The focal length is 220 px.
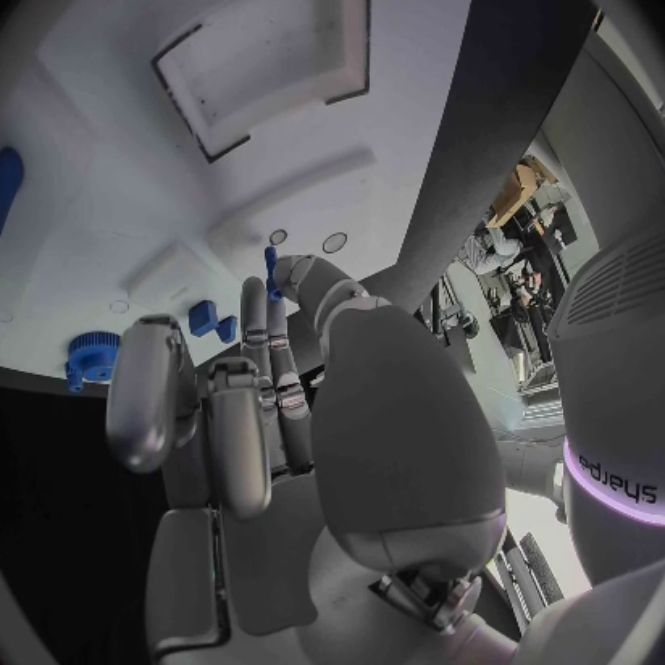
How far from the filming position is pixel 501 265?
208.9 cm

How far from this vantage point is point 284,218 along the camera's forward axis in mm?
128

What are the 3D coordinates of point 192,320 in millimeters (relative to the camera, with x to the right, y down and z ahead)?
(-111, -9, 152)

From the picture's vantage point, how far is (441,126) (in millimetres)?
114

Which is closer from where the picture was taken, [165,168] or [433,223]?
[165,168]

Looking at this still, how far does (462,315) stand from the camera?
150.2 cm

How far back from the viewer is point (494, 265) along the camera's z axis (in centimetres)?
211.9

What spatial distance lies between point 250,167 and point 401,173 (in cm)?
10.6

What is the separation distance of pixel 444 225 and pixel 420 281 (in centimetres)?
16.4

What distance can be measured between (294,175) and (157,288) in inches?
4.31

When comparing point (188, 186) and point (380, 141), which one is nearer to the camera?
point (188, 186)

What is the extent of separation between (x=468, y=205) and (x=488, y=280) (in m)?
3.259

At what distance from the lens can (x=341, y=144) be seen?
104 millimetres

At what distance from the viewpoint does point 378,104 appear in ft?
0.294

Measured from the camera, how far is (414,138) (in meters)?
0.116

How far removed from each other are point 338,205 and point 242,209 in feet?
0.204

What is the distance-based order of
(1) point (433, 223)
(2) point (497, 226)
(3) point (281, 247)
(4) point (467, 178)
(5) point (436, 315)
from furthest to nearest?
(2) point (497, 226), (5) point (436, 315), (1) point (433, 223), (4) point (467, 178), (3) point (281, 247)

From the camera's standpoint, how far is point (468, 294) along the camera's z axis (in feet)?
9.994

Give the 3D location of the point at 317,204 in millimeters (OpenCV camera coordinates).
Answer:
(-10, -65, 128)

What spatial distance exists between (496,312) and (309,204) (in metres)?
3.641

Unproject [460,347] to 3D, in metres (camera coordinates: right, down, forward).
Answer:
(1.023, 0.090, 1.549)

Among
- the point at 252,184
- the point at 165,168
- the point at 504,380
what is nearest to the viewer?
the point at 165,168

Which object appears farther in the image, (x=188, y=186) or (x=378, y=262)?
(x=378, y=262)
